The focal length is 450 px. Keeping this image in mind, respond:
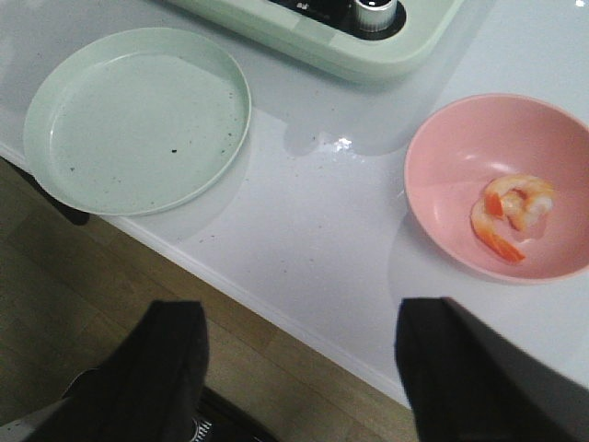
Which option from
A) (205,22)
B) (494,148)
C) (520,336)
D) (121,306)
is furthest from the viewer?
(121,306)

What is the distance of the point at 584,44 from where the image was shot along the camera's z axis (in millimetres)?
406

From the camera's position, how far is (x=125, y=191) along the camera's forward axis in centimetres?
35.9

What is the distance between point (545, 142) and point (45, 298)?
3.929 feet

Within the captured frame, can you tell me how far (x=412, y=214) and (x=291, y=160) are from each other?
0.121m

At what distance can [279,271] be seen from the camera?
1.091 ft

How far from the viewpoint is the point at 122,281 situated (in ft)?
3.836

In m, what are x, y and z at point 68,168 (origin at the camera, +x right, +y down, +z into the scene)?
(-0.182, -0.034, 0.372)

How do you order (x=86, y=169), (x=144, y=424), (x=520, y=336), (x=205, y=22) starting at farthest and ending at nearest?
(x=205, y=22) > (x=86, y=169) > (x=520, y=336) > (x=144, y=424)

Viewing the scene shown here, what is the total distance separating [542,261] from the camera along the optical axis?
30.4cm

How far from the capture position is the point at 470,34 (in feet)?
1.368

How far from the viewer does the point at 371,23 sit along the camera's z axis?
338mm

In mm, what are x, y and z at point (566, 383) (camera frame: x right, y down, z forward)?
(46, 29, 76)

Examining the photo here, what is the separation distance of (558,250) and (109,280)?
3.590ft

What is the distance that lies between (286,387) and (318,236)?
2.582 feet

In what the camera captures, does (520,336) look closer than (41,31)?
Yes

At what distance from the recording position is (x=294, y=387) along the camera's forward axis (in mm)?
1029

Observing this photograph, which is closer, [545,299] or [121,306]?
[545,299]

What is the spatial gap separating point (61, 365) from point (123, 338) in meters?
0.154

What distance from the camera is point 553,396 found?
73 millimetres

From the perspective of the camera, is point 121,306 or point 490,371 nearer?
point 490,371

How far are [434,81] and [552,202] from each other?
0.143m

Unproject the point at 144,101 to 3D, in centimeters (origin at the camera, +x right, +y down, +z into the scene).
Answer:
(-12.9, -9.5, 39.8)
